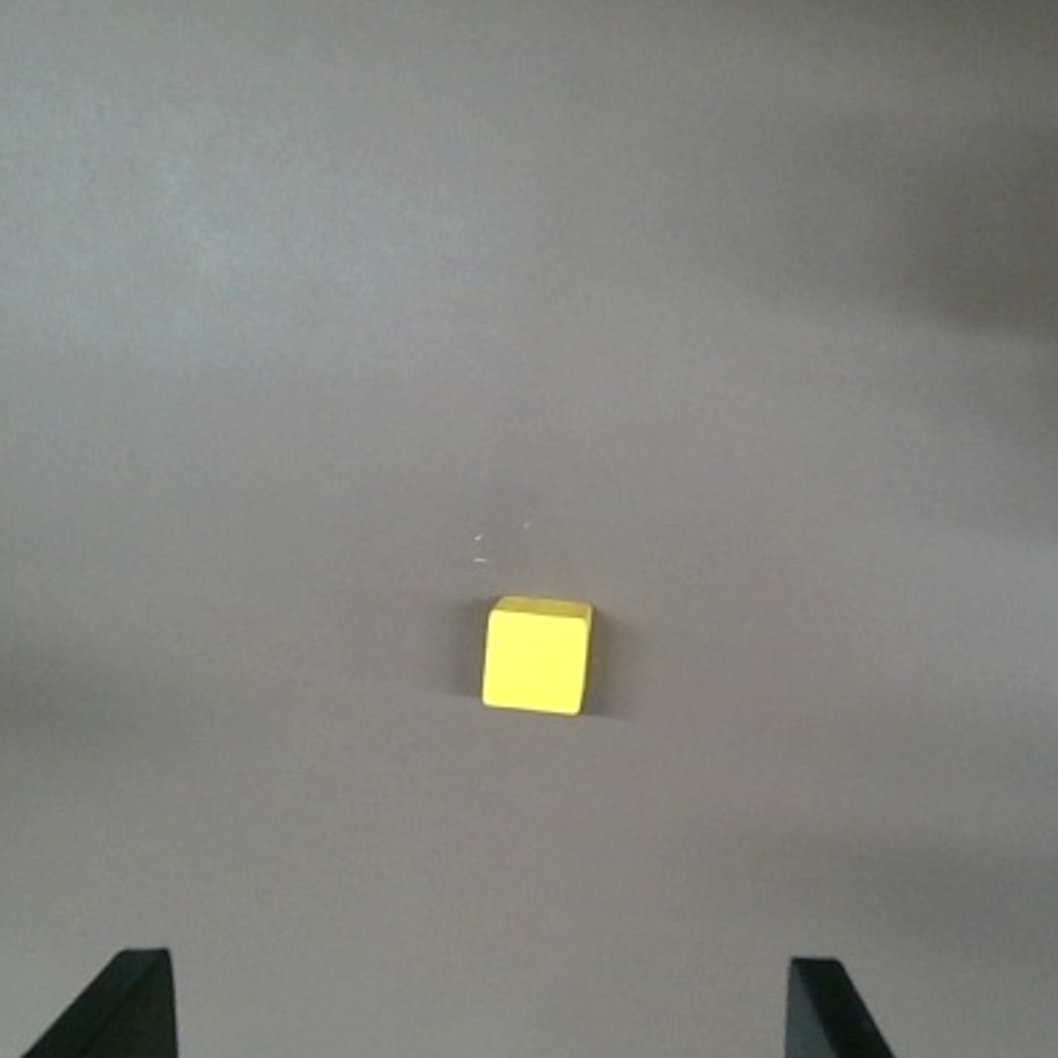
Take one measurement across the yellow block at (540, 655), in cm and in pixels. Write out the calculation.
Real size ≈ 5.4 cm
Edges: (485, 650), (592, 660)
Apparent size = sqrt((592 - 485)^2 + (660 - 650)^2) = 107 px
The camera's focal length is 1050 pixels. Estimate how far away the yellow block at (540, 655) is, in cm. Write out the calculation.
Distance = focal length * real size / apparent size = 1050 * 5.4 / 107 = 53.0 cm
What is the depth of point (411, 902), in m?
0.607
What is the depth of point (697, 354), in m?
0.543
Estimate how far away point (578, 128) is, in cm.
52.9
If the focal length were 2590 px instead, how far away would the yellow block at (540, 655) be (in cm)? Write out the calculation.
Distance = focal length * real size / apparent size = 2590 * 5.4 / 107 = 130.7 cm
